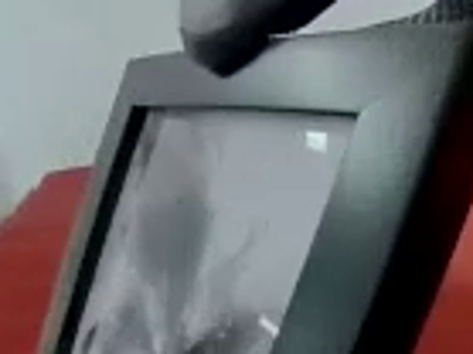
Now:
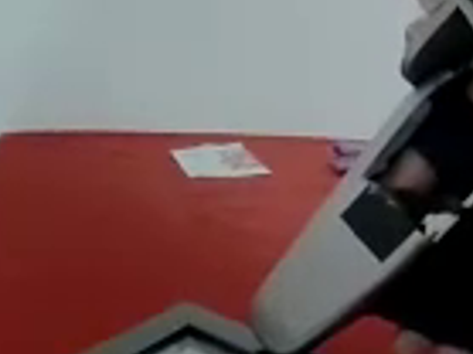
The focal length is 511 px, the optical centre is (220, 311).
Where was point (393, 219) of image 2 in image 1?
moved
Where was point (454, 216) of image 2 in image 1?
moved
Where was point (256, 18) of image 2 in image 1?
hidden
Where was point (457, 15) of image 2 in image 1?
moved
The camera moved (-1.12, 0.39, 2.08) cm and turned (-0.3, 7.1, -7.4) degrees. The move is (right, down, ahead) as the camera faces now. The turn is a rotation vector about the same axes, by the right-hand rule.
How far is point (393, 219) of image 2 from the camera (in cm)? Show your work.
In image 1: it moved, so can't triangulate
Depth by eye ~ 13.8 cm
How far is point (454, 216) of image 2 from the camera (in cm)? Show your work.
In image 1: it moved, so can't triangulate
Depth by eye ~ 13.4 cm
